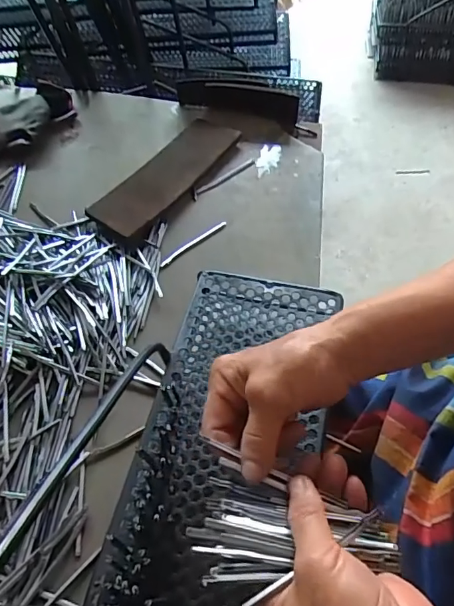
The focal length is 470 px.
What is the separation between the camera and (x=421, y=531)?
0.396 m

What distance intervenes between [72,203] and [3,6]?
542 millimetres

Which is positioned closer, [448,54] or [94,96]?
[94,96]

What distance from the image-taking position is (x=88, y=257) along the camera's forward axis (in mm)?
576

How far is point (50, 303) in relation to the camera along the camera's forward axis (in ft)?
1.776

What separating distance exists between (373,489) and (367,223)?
0.969 m

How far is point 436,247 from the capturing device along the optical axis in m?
1.246

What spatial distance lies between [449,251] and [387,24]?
33.37 inches

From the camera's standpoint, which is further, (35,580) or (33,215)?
(33,215)

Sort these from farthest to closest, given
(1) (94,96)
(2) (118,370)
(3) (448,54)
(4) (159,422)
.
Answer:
(3) (448,54) → (1) (94,96) → (2) (118,370) → (4) (159,422)

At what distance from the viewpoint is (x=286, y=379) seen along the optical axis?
302 mm

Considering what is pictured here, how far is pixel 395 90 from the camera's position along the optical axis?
5.364 feet

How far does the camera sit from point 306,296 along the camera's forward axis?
1.503 ft

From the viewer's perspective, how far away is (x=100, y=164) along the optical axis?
68.0cm

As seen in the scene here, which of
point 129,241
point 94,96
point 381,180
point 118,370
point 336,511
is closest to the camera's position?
point 336,511

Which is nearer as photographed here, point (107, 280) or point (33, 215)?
point (107, 280)

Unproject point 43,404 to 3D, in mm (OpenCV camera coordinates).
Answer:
(-185, 101, 484)

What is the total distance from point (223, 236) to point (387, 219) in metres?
0.840

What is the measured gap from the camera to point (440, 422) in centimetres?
43.3

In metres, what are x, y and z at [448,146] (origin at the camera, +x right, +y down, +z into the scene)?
(0.699, -0.496, 1.442)

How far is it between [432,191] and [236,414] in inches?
49.00

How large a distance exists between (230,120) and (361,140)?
0.909m

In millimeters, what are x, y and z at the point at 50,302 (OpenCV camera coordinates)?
(-201, -1, 541)
